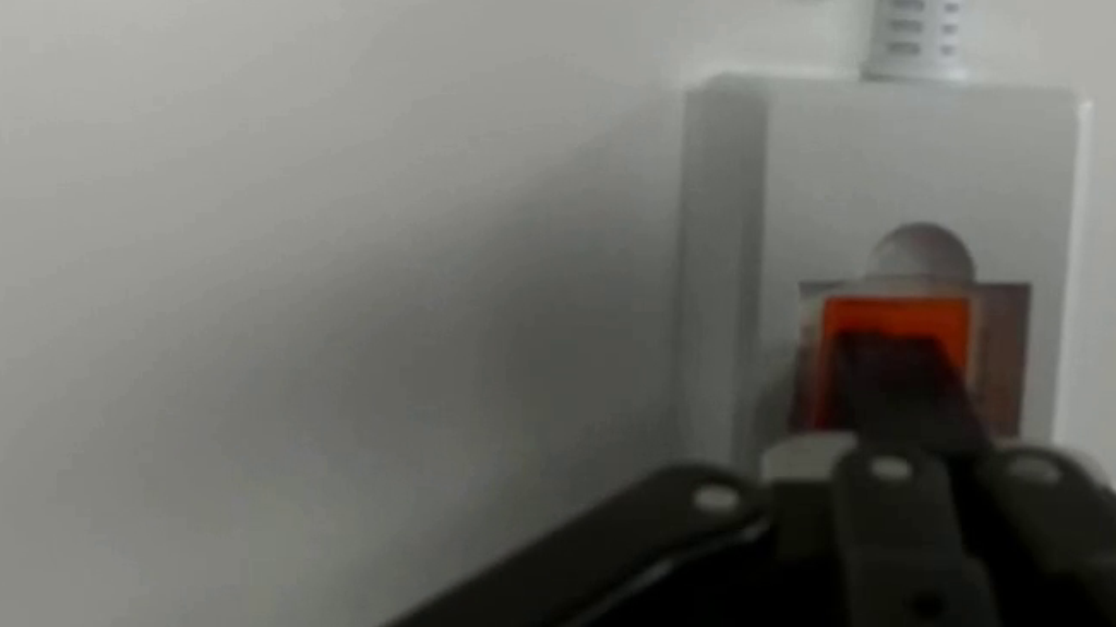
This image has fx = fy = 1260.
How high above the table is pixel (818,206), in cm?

around 3.2 cm

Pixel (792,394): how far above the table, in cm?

around 3.3 cm

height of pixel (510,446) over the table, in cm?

around 0.0 cm

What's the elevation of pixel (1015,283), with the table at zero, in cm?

around 3.3 cm

